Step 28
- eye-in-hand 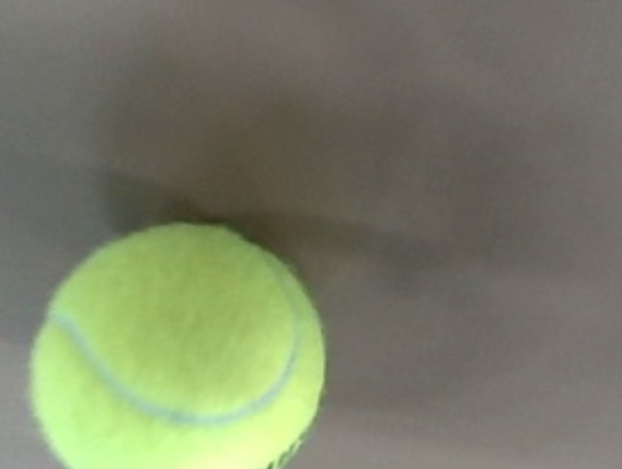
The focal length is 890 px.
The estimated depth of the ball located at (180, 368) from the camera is 18.3 centimeters.
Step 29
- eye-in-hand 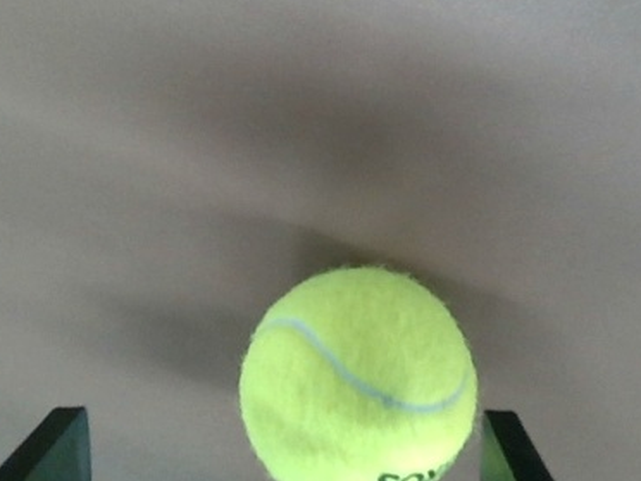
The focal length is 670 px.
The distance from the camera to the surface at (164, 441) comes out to 25.4 centimeters.
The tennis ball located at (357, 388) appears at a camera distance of 16.9 centimeters.
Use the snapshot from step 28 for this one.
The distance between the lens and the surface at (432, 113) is 19.8 centimeters.
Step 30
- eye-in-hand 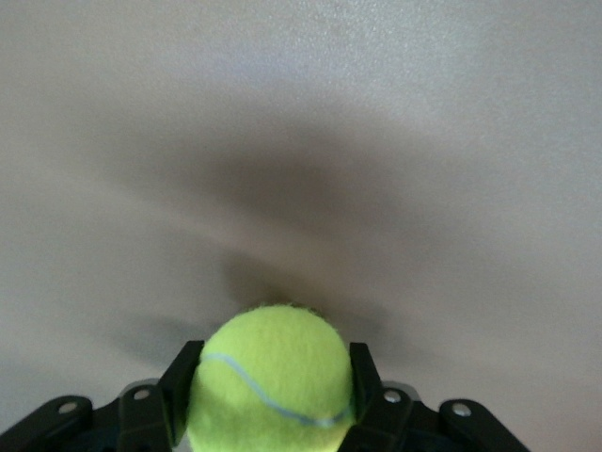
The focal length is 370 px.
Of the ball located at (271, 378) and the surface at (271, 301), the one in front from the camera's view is the ball located at (271, 378).
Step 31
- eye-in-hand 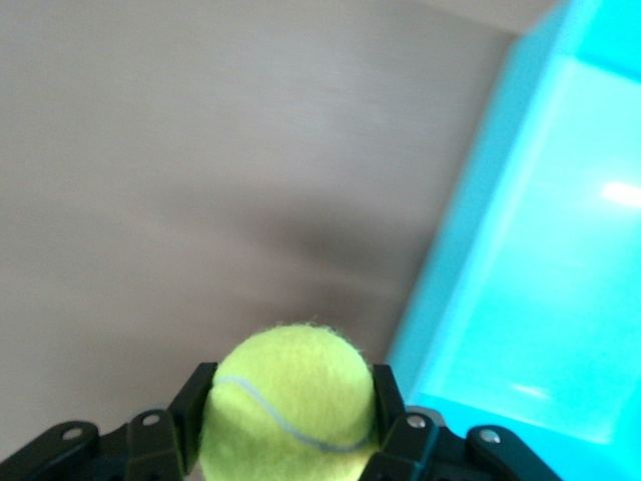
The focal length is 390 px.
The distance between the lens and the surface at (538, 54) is 22.5 centimeters.
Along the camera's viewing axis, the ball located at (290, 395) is 12.5 centimeters out.
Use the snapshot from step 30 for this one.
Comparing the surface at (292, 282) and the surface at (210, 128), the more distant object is the surface at (292, 282).
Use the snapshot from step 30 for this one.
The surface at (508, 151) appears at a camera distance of 13.5 centimeters.
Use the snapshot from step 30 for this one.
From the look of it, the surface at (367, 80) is 12.9 centimeters from the camera.
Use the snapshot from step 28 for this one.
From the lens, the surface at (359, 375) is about 25.5 centimeters away.
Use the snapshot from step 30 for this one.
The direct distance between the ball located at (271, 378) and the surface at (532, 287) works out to 11.6 centimeters.
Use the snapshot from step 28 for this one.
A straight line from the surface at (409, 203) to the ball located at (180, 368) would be 6.9 centimeters long.
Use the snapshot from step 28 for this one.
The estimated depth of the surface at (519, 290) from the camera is 22.9 centimeters.
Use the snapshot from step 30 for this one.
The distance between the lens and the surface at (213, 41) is 12.7 centimeters.
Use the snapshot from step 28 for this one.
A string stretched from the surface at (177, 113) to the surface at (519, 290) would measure 9.8 centimeters.
